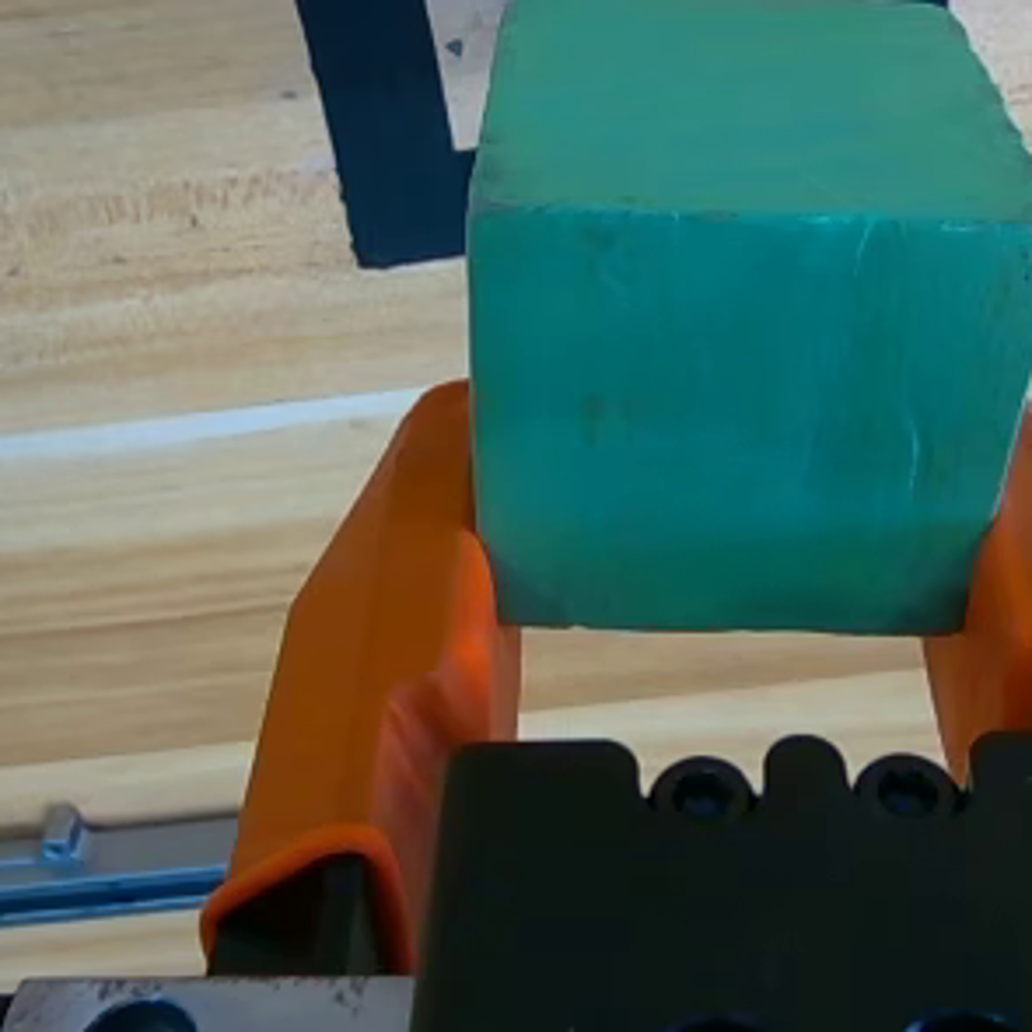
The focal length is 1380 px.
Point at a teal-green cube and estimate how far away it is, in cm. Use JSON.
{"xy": [764, 222], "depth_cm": 9.7}
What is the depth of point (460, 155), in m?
0.229
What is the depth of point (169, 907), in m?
0.318
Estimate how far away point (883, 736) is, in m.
0.317
